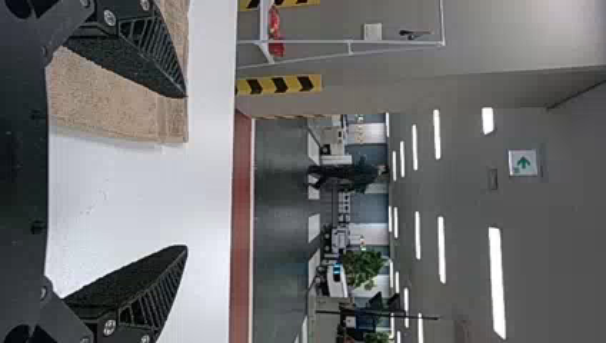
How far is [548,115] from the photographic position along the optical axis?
269.7 cm

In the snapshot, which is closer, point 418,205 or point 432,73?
point 432,73

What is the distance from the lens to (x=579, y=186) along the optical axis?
234.3cm

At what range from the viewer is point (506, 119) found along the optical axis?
3464 millimetres

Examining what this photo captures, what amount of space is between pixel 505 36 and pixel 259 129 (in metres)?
2.38

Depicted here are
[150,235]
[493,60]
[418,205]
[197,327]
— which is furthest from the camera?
[418,205]

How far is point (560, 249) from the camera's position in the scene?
256.9cm

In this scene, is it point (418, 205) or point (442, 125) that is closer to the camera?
point (442, 125)

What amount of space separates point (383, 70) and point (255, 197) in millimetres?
1852

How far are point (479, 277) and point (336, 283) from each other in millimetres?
3550

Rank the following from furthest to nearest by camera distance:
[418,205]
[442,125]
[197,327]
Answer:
[418,205]
[442,125]
[197,327]

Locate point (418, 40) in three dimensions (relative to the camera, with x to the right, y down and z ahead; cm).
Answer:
(76.4, -89.6, 213.5)

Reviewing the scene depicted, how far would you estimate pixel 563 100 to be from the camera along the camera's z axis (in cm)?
247.5

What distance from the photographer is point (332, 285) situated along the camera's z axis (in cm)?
715.7

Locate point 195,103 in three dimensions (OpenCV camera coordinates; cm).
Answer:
(-16.6, -9.8, 45.7)

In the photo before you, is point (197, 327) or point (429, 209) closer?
point (197, 327)

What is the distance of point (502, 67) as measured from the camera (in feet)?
6.55

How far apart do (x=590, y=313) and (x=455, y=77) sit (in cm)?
200.4

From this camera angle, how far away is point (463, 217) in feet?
16.18

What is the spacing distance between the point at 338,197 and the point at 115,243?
1360.1 centimetres

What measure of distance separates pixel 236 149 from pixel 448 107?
1923 millimetres

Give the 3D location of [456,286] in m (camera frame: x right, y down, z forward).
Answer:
(2.594, 2.027, 5.367)

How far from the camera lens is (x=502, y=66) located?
1997 mm
